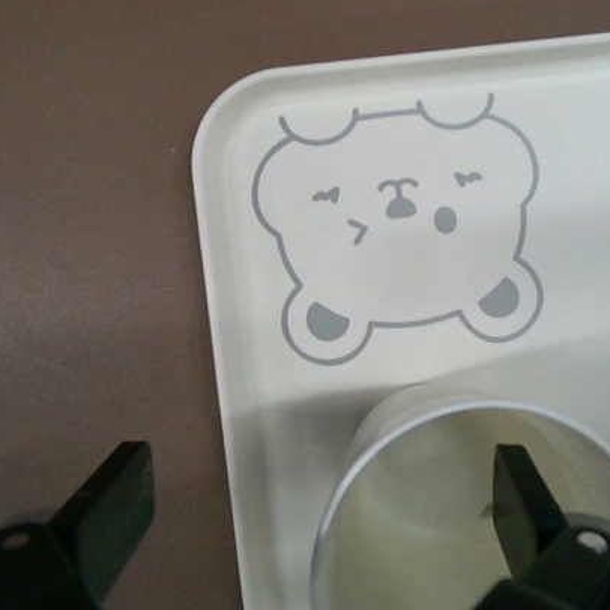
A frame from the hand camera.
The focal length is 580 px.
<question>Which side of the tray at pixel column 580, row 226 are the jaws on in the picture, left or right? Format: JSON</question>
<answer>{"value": "left"}</answer>
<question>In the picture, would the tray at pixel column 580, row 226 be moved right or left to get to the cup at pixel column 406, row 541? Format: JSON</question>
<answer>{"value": "left"}</answer>
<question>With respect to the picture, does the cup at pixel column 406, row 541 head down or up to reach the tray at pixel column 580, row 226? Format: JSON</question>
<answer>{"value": "up"}</answer>
